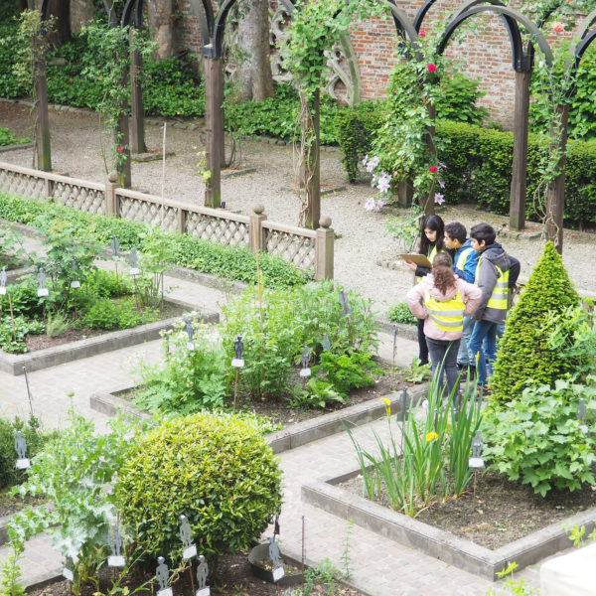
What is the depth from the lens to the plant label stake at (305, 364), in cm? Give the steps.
Edge pixels: (305, 346), (305, 379)
Actual span parallel to the image plane ≈ 26.9 cm
Span in the image = 379 - 346 = 33 px
Focal length ≈ 1940 px
Depth = focal length × actual span / span in the image = 1940 × 26.9 / 33 = 1581.4 cm
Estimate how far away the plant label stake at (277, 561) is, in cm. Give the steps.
Edge pixels: (271, 535), (279, 581)
Actual span parallel to the image plane ≈ 25.6 cm
Span in the image = √((279 - 271)² + (581 - 535)²) = 47 px
Depth = focal length × actual span / span in the image = 1940 × 25.6 / 47 = 1056.7 cm
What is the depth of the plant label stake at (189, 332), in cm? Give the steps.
Edge pixels: (188, 317), (191, 351)
Actual span parallel to the image plane ≈ 27.9 cm
Span in the image = √((191 - 188)² + (351 - 317)²) = 34 px
Depth = focal length × actual span / span in the image = 1940 × 27.9 / 34 = 1591.9 cm
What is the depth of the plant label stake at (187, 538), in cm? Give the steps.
Edge pixels: (183, 515), (188, 561)
Actual span parallel to the image plane ≈ 24.0 cm
Span in the image = √((188 - 183)² + (561 - 515)²) = 46 px
Depth = focal length × actual span / span in the image = 1940 × 24.0 / 46 = 1012.2 cm
